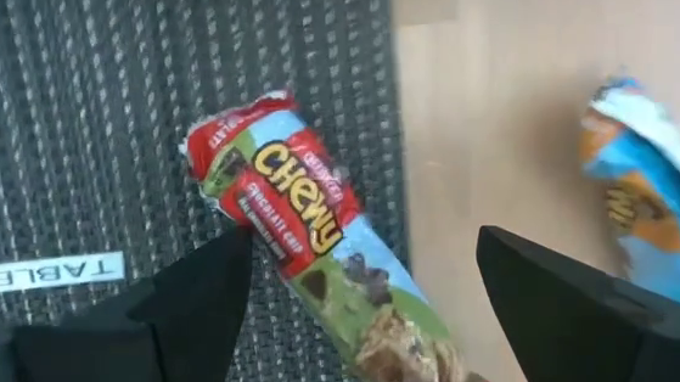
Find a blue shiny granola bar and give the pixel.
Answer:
[640, 191]

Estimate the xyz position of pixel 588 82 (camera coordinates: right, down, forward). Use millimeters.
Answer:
(81, -36, 132)

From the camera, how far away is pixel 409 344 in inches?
4.06

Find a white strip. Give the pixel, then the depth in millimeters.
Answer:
(26, 274), 118 millimeters

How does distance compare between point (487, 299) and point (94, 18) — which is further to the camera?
point (487, 299)

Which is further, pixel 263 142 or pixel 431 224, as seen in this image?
pixel 431 224

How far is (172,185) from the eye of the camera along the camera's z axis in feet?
0.39

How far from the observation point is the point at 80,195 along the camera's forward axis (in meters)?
0.12

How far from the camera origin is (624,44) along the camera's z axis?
0.431ft

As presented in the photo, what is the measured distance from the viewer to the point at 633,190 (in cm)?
11.6

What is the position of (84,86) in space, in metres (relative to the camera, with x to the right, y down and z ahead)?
(-0.076, -0.031, 0.112)

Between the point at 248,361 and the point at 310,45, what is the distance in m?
0.10

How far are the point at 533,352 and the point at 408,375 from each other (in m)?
0.03

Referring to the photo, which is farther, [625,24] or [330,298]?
[625,24]

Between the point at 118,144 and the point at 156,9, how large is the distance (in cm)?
4.2

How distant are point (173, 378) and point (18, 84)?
0.10 m

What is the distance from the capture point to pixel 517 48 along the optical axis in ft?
0.42

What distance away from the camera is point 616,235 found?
0.13 metres

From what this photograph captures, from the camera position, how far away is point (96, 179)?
0.383 ft
